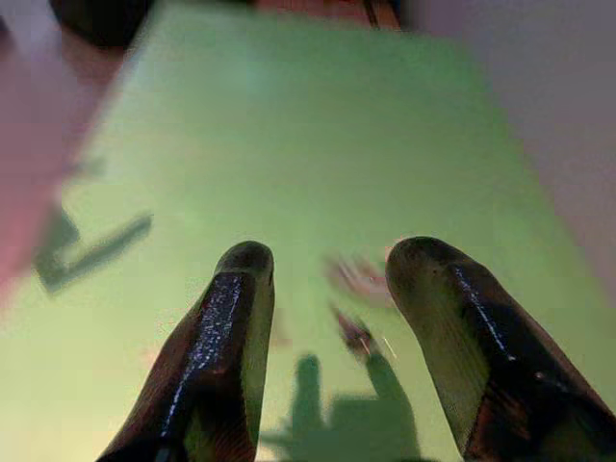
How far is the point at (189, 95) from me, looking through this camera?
Around 392 mm.
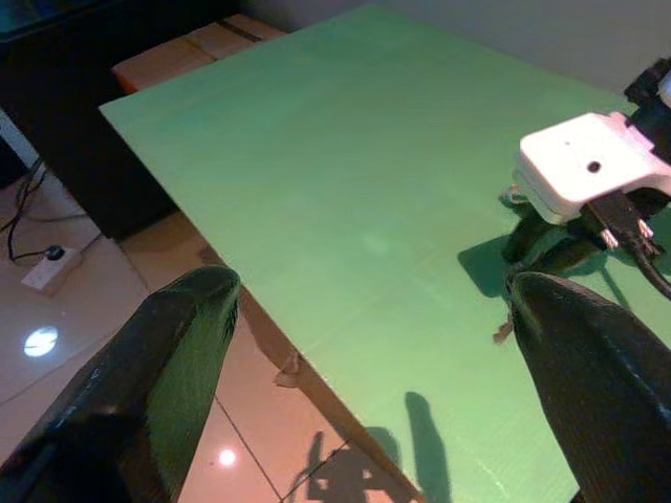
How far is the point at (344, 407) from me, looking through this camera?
Around 266 mm.
